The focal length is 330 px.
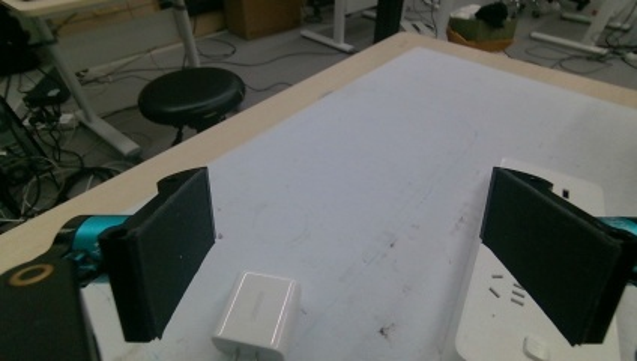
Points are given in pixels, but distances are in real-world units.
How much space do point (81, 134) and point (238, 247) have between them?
1.596 meters

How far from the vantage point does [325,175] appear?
34.6cm

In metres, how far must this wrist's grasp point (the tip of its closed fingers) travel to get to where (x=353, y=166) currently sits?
0.247

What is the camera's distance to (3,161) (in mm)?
1174

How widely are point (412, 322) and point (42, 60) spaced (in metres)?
2.657

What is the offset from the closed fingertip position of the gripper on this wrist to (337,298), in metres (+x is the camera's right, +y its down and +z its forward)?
(0.004, 0.082, 0.133)

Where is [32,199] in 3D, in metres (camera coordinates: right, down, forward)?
(-1.063, 0.069, 1.200)

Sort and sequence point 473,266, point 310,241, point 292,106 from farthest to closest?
point 292,106 → point 310,241 → point 473,266

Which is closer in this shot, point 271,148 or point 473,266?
point 473,266

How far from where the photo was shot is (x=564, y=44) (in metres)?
2.201

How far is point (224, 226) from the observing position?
296 millimetres

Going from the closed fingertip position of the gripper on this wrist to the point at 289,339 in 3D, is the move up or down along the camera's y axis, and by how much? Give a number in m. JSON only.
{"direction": "down", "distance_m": 0.095}

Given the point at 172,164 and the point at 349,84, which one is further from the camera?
the point at 349,84

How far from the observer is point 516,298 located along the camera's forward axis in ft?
0.707

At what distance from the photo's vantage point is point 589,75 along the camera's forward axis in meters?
1.893

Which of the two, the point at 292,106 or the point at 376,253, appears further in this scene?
the point at 292,106

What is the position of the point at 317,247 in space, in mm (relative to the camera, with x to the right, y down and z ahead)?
(-1, 57, 280)

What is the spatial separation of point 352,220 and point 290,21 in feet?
8.533

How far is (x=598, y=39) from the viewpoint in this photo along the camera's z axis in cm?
223.2

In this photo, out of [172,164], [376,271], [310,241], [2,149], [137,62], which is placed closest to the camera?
[376,271]

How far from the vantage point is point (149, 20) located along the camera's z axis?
4.809ft

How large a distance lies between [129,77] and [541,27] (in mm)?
2926

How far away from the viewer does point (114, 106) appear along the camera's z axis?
5.473 feet

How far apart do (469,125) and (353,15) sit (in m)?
2.653

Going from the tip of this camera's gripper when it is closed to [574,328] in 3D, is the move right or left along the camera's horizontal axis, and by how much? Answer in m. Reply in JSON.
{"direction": "right", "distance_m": 0.044}

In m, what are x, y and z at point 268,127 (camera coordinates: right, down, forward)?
(-0.067, -0.071, 0.432)

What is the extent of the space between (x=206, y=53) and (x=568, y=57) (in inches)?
93.10
